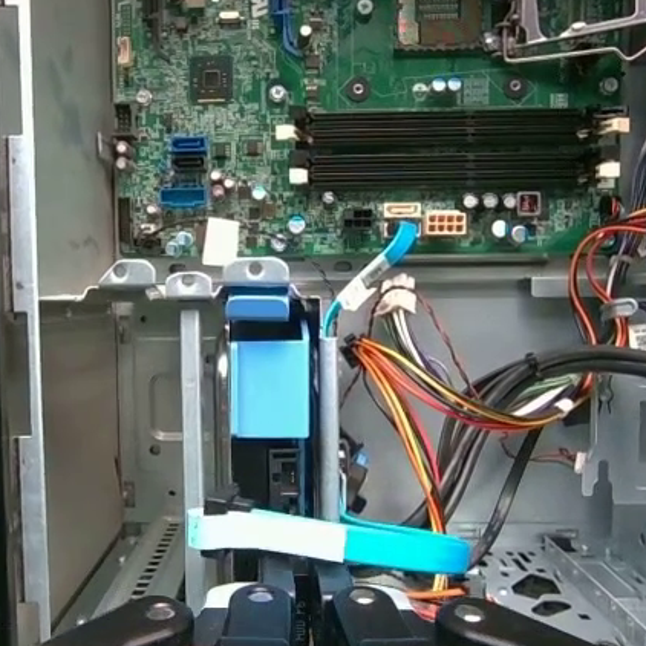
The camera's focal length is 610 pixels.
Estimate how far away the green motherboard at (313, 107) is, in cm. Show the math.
Real size ≈ 23.9 cm
Endpoints: (117, 107), (614, 107)
Apparent size = 614 - 117 = 497 px
Depth = focal length * real size / apparent size = 610 * 23.9 / 497 = 29.3 cm
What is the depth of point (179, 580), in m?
0.243
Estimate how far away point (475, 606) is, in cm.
10.9
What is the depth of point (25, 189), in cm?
15.5
